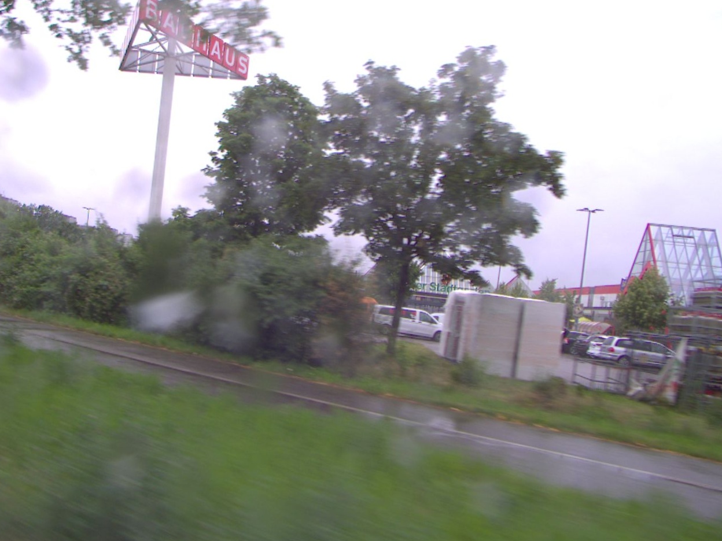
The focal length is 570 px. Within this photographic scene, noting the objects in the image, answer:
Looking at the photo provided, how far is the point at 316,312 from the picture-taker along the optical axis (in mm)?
12352

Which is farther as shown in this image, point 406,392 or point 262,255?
point 262,255

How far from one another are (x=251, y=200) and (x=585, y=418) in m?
17.4

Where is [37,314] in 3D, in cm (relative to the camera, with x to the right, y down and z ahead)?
(-889, 115, 1476)

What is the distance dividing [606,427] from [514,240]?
6.63 metres

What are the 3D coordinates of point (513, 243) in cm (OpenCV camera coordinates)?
(439, -74, 1748)

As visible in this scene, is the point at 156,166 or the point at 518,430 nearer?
the point at 518,430

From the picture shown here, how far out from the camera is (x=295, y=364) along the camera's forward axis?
38.4ft

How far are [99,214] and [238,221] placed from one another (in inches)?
228

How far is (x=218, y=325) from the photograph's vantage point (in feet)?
40.3

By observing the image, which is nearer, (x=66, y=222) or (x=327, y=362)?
(x=327, y=362)

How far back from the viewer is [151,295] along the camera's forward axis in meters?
15.1

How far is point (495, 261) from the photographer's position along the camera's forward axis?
59.9ft

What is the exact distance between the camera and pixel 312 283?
12.0 m

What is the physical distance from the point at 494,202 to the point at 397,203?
9.22 feet

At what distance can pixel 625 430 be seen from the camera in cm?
879

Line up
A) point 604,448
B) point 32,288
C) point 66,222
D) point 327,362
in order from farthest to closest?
point 66,222 → point 32,288 → point 327,362 → point 604,448

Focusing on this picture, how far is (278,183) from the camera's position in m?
22.1

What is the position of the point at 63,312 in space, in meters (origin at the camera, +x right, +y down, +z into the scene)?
(-8.53, 1.13, 15.48)

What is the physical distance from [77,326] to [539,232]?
13554 millimetres

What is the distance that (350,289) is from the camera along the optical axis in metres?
12.5

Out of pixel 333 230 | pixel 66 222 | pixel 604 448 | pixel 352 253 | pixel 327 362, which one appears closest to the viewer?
pixel 604 448

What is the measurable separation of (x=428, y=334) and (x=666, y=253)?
46.4 metres
